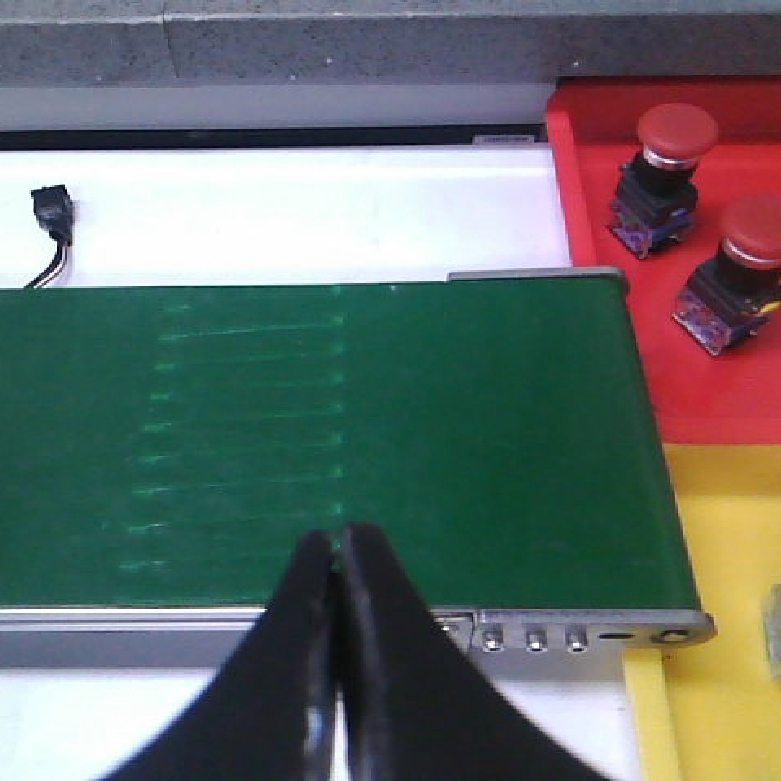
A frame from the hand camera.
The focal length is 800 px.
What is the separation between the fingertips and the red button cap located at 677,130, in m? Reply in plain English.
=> Straight-line range from the fingertips to the red button cap located at 677,130: 0.353 m.
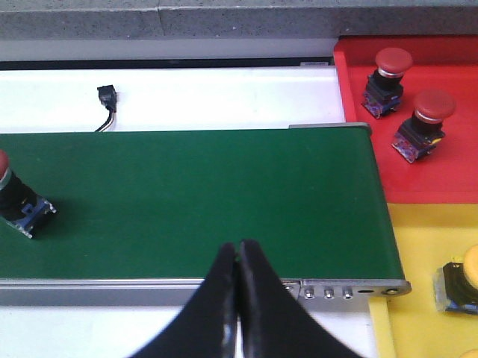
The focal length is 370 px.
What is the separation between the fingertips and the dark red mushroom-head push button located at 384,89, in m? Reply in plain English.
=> Straight-line range from the fingertips to the dark red mushroom-head push button located at 384,89: 0.364 m.
